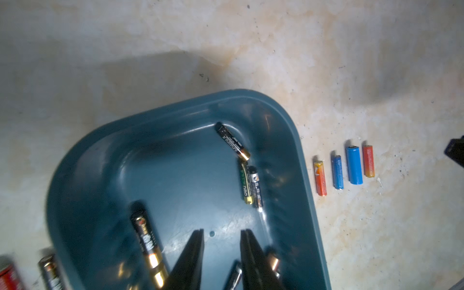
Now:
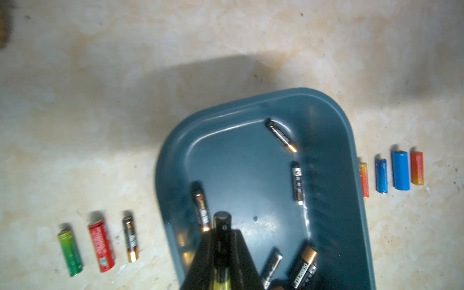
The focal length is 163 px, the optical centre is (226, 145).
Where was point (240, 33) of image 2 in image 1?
[179, 25]
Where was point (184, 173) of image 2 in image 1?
[120, 194]
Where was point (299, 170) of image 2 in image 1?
[256, 175]
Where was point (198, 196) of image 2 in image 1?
[138, 219]
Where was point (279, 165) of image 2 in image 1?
[232, 173]
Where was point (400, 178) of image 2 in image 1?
[354, 173]
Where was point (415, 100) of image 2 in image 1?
[364, 95]
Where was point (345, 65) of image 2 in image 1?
[297, 62]
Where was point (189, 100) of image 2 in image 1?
[120, 105]
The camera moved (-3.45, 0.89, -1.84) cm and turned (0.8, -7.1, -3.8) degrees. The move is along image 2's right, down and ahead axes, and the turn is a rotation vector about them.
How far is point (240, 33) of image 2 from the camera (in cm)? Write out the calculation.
Same point in image 1: (179, 25)
Lens distortion: small, but non-square pixels can throw off triangulation
Estimated depth: about 18.1 cm
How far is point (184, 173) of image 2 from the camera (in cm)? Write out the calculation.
Same point in image 1: (120, 194)
Lens distortion: small
Corrected for the turn = (120, 194) rotated by (-0.8, 7.1, 3.8) degrees = (144, 187)
Shift in x = 144 - 184 = -40 px
Pixels from centre = 144 - 226 = -82 px
Depth = (focal length * move right - pixels from centre * move ahead) / shift = (163 * (-3.45) - (-82) * (-1.84)) / (-40) = (-562.35 - 150.88) / (-40) = -713.23 / (-40) = 17.8 cm
